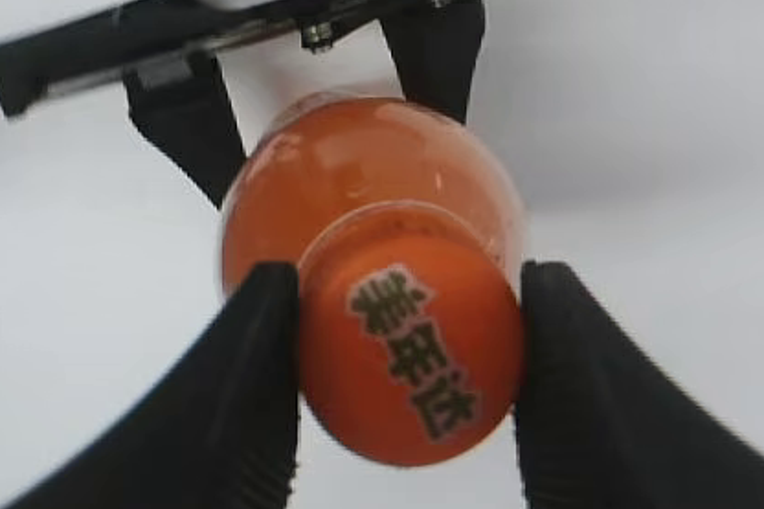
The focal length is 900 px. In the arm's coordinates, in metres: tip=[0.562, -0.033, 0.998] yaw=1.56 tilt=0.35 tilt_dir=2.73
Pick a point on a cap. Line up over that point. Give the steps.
Cap: at (412, 362)
Spot straight below the gripper: (412, 335)
Error right in the picture ≈ -0.002 m
Error up in the picture ≈ 0.000 m
Picture right, in the arm's axes = (cos(yaw), sin(yaw)) = (cos(1.56), sin(1.56)) = (0.011, 1.000)
Picture up, in the arm's axes = (-sin(yaw), cos(yaw)) = (-1.000, 0.011)
Move = error right × picture right + error up × picture up = -0.002 × (0.011, 1.000) + 0.000 × (-1.000, 0.011) = (0.000, -0.002) m
Target = tip + move = (0.562, -0.033) + (0.000, -0.002) = (0.562, -0.035) m
Distance to move = √(0.000² + (-0.002)²) = 0.002 m
Lined up before the move (within 0.02 m)? 0.002 < 0.02, so yes
